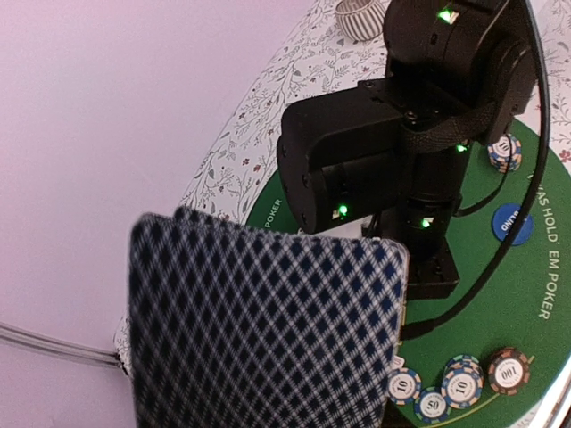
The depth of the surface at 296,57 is 63.9 centimetres.
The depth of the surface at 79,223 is 50.2 centimetres.
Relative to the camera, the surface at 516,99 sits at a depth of 10.7 centimetres.
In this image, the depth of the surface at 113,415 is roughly 43.3 centimetres.
